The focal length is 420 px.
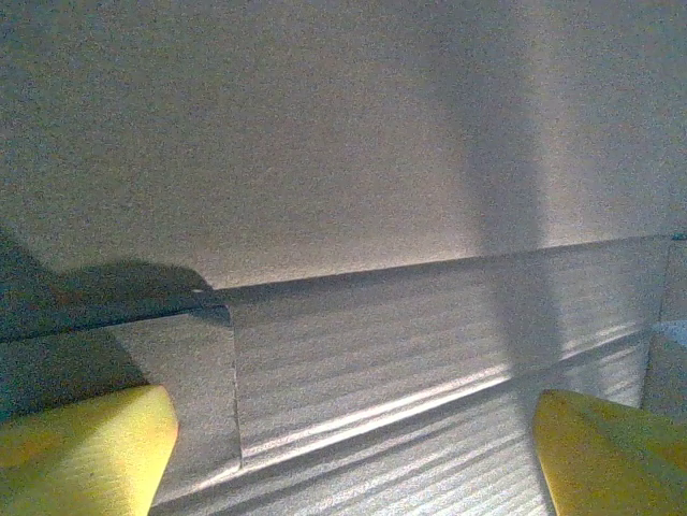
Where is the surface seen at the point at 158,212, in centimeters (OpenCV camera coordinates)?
(-3.9, -0.9, 8.8)

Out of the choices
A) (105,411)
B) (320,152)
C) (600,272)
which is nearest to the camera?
(105,411)

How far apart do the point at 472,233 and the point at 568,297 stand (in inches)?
2.60

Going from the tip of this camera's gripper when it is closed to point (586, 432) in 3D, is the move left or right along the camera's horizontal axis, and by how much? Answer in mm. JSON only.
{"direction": "right", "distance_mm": 42}

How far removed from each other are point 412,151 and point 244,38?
0.053m

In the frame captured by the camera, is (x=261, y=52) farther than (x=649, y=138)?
No

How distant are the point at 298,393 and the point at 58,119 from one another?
0.271 ft

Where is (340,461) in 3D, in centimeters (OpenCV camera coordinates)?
(-0.1, 6.1, 12.4)

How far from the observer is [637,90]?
0.172m

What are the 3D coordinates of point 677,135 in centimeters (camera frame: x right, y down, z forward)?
(15.9, -5.8, 19.6)

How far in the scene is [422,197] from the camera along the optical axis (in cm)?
12.3

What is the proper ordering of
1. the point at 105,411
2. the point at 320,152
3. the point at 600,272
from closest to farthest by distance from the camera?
the point at 105,411 < the point at 320,152 < the point at 600,272

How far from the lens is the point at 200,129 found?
8.9cm

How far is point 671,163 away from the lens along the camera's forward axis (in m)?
0.198

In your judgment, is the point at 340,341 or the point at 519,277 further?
the point at 519,277

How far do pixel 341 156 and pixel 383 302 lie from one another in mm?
44

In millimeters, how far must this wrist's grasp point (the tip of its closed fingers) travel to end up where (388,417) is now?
43

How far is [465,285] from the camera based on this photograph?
0.139 meters

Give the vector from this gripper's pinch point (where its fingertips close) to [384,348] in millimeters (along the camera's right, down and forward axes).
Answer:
(11, -7, 32)

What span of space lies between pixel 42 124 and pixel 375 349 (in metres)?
0.095

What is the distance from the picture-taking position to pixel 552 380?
0.576 feet

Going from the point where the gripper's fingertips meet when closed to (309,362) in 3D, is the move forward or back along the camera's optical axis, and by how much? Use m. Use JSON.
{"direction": "forward", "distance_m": 0.020}

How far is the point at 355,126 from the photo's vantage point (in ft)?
0.355

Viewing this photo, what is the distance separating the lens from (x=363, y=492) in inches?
5.16

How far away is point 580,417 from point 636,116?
157 mm

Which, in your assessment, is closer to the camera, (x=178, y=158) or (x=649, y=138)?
(x=178, y=158)

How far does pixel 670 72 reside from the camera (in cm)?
18.3
